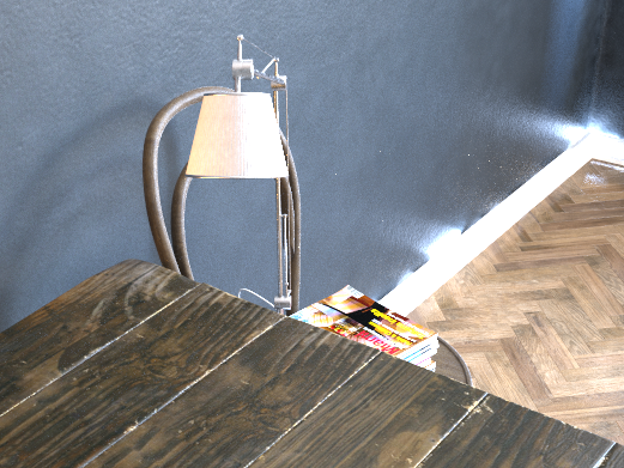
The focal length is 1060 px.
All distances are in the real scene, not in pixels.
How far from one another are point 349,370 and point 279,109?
2.90ft

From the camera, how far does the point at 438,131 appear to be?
2811 millimetres

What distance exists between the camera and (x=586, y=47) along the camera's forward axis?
3493 mm

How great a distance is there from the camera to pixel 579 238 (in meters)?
3.23

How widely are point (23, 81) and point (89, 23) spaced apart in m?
0.16

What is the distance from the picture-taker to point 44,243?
1729 mm

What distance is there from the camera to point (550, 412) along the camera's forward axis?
8.24 ft

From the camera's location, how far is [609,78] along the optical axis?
11.8 feet

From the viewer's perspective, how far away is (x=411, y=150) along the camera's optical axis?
8.91 ft

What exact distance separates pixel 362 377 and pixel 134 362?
0.31 metres

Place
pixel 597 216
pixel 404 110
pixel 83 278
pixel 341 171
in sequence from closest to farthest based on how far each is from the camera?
pixel 83 278
pixel 341 171
pixel 404 110
pixel 597 216

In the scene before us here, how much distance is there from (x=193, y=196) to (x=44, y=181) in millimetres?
394

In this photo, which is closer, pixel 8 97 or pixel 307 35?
pixel 8 97

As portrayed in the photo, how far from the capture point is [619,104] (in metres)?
3.62

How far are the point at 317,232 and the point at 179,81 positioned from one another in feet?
2.16

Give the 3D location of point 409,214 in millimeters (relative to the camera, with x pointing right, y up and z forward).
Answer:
(249, 48, 2805)

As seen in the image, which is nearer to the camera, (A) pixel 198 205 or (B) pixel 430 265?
(A) pixel 198 205

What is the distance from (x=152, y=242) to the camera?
77.3 inches

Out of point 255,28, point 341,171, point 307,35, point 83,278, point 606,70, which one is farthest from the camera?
point 606,70

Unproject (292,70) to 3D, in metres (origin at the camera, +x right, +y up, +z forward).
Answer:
(-0.04, 0.33, 2.19)

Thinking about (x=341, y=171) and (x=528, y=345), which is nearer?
(x=341, y=171)

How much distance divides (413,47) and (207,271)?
0.81 meters

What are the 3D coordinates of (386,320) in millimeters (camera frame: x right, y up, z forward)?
(130, -153, 1900)
